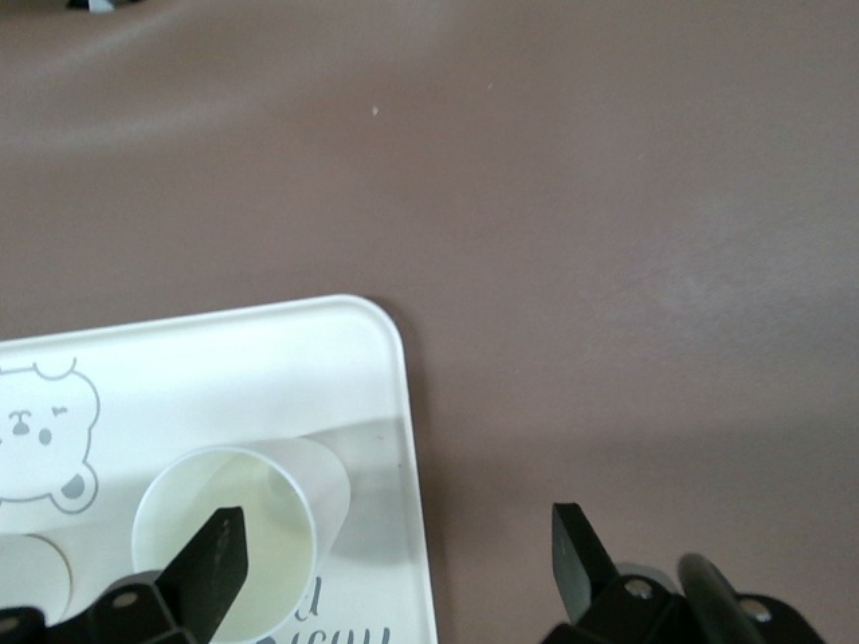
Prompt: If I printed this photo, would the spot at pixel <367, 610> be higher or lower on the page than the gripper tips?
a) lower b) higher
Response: a

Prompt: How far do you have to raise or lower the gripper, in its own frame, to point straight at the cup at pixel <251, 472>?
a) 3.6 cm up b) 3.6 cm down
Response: b

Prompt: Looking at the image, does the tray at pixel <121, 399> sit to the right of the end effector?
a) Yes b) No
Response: b

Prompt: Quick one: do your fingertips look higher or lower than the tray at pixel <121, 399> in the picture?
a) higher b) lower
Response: b

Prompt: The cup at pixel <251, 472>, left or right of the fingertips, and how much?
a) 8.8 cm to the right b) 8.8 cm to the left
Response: b

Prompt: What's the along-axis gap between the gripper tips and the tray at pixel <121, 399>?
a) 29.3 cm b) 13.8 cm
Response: b

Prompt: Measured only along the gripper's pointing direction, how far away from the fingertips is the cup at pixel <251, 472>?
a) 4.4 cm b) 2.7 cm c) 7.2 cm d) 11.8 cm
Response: d

